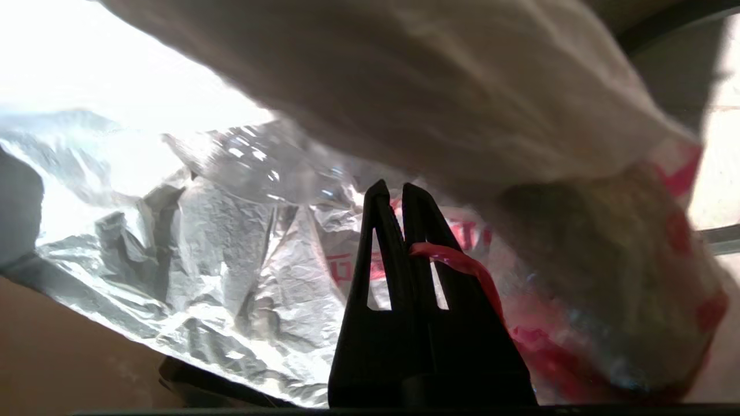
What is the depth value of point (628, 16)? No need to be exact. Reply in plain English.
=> I'd estimate 27 centimeters.
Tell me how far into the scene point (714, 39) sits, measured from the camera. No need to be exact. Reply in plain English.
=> Estimated at 26 centimeters.
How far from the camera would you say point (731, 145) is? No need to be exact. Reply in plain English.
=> 31 centimeters, roughly.
